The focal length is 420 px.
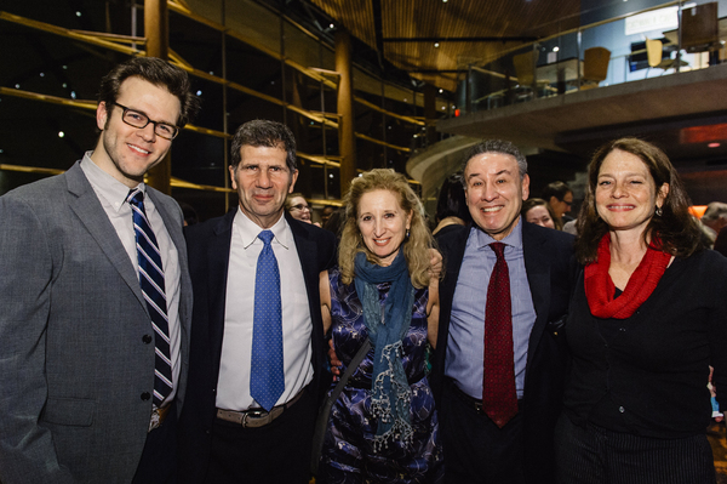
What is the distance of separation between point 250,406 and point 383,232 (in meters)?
0.97

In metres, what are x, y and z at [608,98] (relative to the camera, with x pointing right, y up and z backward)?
(4.12, 2.40, -7.00)

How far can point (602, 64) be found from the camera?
22.9ft

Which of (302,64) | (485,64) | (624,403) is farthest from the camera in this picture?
(302,64)

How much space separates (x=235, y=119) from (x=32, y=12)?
3560 millimetres

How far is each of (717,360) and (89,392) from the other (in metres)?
2.07

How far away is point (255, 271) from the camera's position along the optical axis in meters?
1.91

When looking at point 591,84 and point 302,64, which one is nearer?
point 591,84

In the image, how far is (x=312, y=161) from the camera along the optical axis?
37.3 feet

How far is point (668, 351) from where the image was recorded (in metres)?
1.42

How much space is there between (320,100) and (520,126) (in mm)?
5514

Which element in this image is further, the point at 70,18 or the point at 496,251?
the point at 70,18

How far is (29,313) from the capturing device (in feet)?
3.85

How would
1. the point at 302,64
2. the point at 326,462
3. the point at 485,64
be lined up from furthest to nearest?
the point at 302,64 > the point at 485,64 > the point at 326,462

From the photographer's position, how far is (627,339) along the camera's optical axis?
1.48m

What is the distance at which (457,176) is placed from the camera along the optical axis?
300 cm

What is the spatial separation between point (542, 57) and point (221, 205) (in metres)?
6.85

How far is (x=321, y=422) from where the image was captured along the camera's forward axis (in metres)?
1.94

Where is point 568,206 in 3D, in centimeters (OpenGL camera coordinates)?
(225, 39, -457)

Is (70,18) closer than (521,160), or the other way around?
(521,160)

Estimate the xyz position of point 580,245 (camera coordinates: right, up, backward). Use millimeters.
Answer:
(929, -16, -1782)

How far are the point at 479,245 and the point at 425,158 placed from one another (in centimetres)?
1143

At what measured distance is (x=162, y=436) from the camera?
157cm
